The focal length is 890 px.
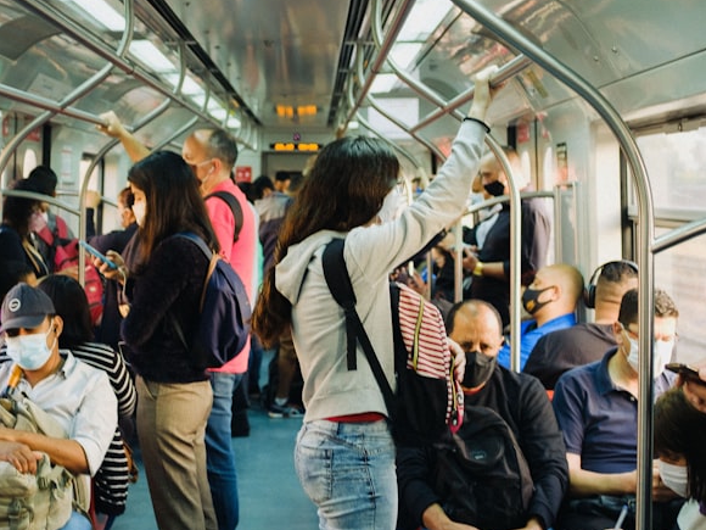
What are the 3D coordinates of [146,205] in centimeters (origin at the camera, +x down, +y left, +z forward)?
(-21, 72, 307)

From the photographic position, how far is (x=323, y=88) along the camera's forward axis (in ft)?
33.7

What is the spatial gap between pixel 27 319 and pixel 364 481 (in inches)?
59.6

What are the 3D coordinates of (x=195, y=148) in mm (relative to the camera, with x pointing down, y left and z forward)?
(-548, 740, 4132)

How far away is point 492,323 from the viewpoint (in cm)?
350

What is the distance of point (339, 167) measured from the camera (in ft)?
7.46

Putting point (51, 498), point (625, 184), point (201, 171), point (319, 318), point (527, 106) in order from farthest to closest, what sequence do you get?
point (527, 106), point (625, 184), point (201, 171), point (51, 498), point (319, 318)

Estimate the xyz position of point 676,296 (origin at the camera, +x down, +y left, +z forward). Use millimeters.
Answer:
(180, -1850, 5258)

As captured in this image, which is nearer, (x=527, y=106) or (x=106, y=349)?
(x=106, y=349)

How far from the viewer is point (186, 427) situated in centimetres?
310

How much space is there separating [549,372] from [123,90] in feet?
20.7

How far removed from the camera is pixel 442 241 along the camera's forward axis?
23.2ft

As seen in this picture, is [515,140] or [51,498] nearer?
[51,498]

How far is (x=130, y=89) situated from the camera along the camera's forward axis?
9083 mm

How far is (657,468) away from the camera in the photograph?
8.86 ft

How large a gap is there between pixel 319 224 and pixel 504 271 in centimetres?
378

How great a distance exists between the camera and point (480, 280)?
20.4 ft

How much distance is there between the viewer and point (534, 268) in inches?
235

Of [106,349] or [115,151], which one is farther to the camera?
[115,151]

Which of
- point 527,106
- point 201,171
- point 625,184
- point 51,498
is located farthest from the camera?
point 527,106

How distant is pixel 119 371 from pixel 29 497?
0.66 meters

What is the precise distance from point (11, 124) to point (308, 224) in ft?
17.2

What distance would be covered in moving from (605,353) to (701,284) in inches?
58.5
